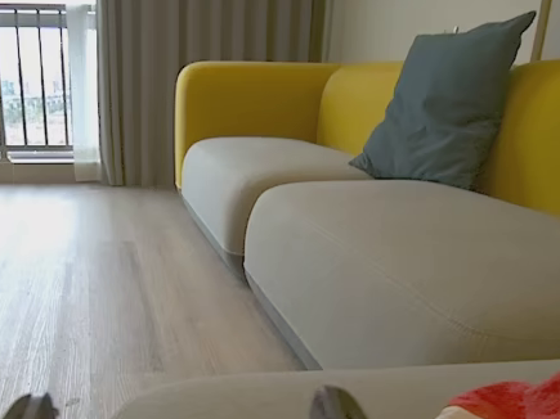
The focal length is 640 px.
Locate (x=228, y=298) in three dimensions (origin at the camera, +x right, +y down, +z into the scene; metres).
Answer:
(-0.146, 0.257, 1.817)

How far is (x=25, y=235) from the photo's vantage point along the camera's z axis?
2.410 m

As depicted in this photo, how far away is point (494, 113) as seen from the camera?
5.760 feet

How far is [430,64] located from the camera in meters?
1.895

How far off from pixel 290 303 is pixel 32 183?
102.18 inches

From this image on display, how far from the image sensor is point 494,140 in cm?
175.3

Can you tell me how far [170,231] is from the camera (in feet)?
8.378

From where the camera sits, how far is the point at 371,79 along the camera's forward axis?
8.056ft

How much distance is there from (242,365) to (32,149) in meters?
2.690

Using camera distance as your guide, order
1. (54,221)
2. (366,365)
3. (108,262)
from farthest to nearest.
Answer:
(54,221) → (108,262) → (366,365)

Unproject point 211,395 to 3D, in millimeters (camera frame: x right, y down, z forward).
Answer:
(-58, 161, 537)

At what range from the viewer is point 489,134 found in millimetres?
1741

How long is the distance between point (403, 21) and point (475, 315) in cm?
241.1

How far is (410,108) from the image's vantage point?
190.0cm

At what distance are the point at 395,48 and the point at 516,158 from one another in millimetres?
1553

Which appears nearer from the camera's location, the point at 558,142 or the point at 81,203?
the point at 558,142

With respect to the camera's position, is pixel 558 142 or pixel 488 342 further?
pixel 558 142

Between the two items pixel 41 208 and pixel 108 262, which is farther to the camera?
pixel 41 208

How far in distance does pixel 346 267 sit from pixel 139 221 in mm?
1738

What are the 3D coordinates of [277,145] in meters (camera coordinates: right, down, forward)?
(-0.016, -0.221, 2.375)

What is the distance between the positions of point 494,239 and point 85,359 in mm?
869

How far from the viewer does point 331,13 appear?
12.529 ft

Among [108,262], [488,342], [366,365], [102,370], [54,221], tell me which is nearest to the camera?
[488,342]
